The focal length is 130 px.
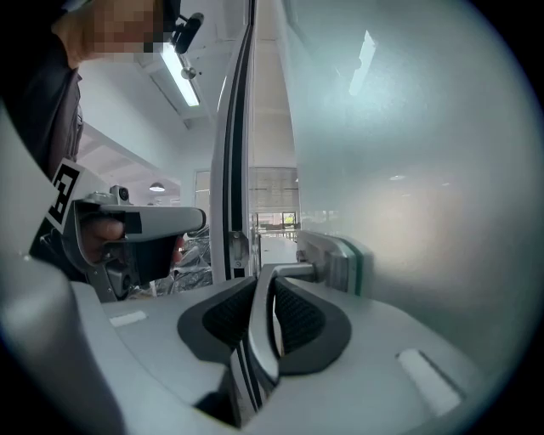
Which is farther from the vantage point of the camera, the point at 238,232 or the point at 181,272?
the point at 181,272

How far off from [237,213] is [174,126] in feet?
12.758

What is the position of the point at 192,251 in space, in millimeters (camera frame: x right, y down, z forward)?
(-657, 315, 981)

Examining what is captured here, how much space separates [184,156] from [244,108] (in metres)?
3.711

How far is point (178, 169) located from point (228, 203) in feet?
12.409

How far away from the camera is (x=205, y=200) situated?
3.091 m

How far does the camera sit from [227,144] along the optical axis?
0.819 ft

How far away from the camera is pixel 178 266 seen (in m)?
0.914

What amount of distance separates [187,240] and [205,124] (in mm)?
3267

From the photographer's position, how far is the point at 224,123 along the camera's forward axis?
245 millimetres

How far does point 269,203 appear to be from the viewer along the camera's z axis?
330.2cm

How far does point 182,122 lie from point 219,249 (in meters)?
4.213

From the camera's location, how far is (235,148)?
0.832 ft

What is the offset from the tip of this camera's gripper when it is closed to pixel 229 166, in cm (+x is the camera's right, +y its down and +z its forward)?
(-7.5, -15.4, 14.5)

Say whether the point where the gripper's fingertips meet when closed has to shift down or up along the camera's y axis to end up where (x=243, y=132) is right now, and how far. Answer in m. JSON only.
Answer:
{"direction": "up", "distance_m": 0.243}

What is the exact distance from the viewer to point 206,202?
10.139 ft

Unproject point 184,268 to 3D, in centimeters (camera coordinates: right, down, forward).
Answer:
(-71.8, 44.6, 91.8)

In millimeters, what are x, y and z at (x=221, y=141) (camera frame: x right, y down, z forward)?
(-102, -159, 243)

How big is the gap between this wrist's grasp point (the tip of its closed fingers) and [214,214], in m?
0.168

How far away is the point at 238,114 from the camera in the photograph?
0.258 metres

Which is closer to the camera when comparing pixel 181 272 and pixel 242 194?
pixel 242 194

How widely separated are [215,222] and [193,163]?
11.876 ft

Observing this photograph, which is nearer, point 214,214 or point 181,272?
point 214,214

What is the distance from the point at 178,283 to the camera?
869 mm
